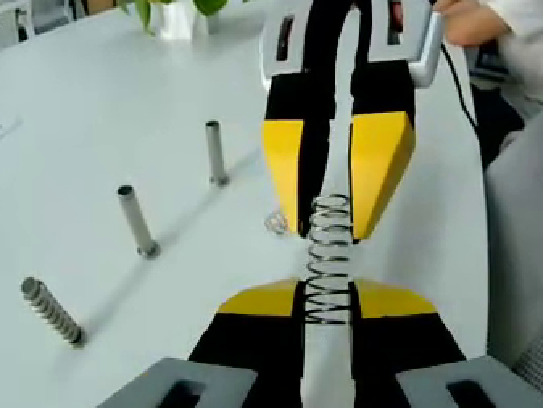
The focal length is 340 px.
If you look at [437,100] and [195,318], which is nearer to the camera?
[195,318]

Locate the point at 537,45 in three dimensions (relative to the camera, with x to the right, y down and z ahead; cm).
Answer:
(65.6, -36.1, 58.4)

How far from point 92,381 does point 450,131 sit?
417mm

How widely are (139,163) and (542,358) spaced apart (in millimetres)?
369

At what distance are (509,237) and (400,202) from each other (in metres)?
0.101

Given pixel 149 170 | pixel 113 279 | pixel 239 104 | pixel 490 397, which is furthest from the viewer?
pixel 239 104

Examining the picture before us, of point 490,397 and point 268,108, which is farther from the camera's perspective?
point 268,108

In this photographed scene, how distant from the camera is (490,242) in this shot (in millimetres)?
251

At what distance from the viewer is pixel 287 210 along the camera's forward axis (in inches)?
5.35

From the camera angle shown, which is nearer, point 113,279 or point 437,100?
point 113,279

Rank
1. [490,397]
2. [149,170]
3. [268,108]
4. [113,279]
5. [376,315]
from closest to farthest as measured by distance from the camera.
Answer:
[490,397]
[376,315]
[268,108]
[113,279]
[149,170]

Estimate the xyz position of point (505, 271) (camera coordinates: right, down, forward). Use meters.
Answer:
(0.177, 0.063, 0.219)

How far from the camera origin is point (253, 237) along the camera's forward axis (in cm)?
25.1

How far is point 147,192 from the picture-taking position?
288 mm

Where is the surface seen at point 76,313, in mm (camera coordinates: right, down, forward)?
(-132, 80, 196)

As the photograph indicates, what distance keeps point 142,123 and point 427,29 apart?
0.348 metres

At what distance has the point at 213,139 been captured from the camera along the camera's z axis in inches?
10.40

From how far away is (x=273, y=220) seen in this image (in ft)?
0.833

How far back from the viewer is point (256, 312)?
0.090 m

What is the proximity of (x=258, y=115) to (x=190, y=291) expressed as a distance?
240mm

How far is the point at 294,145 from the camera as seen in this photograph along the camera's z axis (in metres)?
0.133

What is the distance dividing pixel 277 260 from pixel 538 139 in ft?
0.809

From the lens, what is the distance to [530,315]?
0.179 metres
